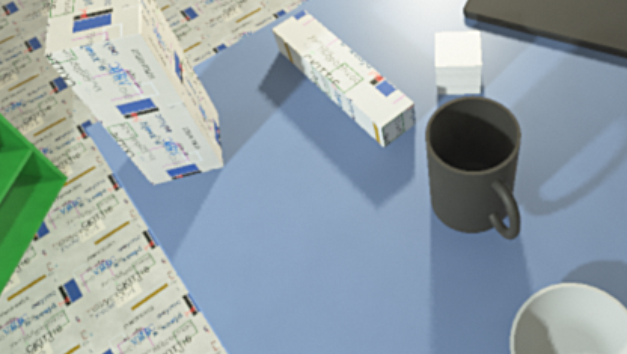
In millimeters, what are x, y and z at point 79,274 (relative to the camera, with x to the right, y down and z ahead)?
(-594, 250, 1744)

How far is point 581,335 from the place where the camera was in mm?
494

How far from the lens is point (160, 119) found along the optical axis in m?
0.585

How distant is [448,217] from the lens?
1.828 feet

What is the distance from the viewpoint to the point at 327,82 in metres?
0.655

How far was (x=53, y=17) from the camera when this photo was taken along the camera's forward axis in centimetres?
52.5

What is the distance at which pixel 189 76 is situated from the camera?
61.7 centimetres

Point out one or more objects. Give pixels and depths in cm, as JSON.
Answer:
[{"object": "mug", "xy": [474, 148], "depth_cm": 57.9}, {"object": "cube", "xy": [458, 62], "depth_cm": 61.4}, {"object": "bowl", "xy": [578, 351], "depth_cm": 48.8}, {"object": "box", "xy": [345, 77], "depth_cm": 64.7}]

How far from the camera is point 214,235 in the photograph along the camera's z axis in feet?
2.045

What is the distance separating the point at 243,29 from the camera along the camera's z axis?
6.933 feet

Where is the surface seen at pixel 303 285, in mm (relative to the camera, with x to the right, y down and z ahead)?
(-6, 99, 577)
